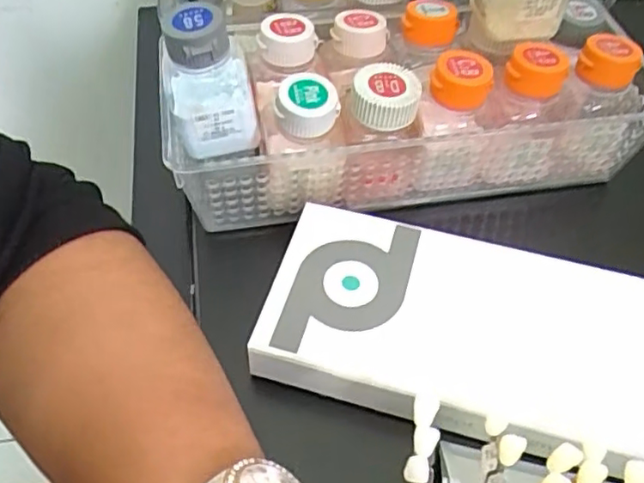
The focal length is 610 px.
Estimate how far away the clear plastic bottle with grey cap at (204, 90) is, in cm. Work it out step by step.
Edge pixels: (190, 2), (221, 157)
Physical size ≈ 7.7 cm
Size in pixels = √((221 - 190)² + (157 - 2)²) = 158 px
Distance from the camera = focal length × physical size / size in pixels = 610 × 7.7 / 158 = 29.7 cm
